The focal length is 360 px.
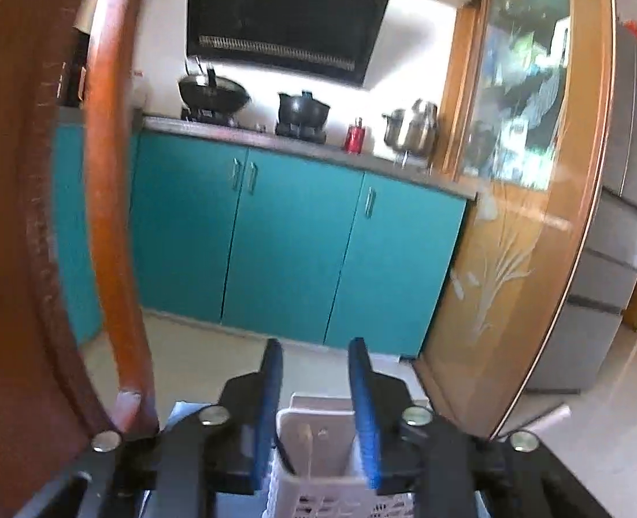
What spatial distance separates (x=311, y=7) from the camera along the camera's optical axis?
1.230 meters

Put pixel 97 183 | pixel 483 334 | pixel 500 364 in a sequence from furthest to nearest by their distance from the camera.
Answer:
pixel 483 334 > pixel 500 364 > pixel 97 183

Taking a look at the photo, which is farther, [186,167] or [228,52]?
[228,52]

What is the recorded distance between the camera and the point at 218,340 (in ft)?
4.281

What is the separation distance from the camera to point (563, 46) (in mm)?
757

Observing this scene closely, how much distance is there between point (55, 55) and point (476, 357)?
48.45 inches

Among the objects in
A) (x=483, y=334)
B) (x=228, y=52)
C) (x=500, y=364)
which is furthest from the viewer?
(x=228, y=52)

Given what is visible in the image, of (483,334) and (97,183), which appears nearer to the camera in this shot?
(97,183)

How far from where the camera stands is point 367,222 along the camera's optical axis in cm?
126.4

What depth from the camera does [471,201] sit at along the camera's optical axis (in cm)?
130.5

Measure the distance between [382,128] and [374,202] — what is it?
597mm

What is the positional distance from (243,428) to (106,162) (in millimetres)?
230

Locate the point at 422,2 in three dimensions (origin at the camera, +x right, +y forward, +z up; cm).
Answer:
(55.9, 145.9, 135.8)

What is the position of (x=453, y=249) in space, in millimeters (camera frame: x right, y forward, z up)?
(553, 1379, 38)

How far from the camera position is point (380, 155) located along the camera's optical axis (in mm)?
1663

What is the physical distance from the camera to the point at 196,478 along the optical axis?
6.0cm

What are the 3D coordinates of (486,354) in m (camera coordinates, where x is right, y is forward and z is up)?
(0.536, 1.010, -0.303)

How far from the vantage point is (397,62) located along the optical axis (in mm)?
1550

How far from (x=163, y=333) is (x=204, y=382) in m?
0.312

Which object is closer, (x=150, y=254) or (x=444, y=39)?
(x=150, y=254)

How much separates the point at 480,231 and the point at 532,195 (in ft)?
0.991

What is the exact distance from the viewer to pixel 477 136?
1.338 metres

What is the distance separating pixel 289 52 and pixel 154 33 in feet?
2.276
